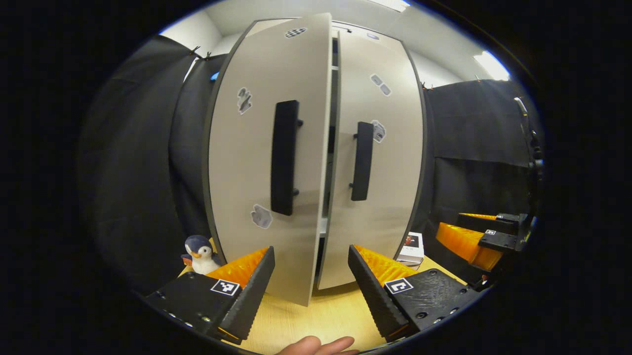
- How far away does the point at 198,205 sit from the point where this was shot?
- Estimated at 69.8 cm.
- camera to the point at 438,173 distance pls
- Estimated at 76.6 cm.
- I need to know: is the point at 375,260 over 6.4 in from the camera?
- no
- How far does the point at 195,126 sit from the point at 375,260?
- The distance is about 87.5 cm.
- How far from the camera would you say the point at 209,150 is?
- Depth: 26.1 cm.
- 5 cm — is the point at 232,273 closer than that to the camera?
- no
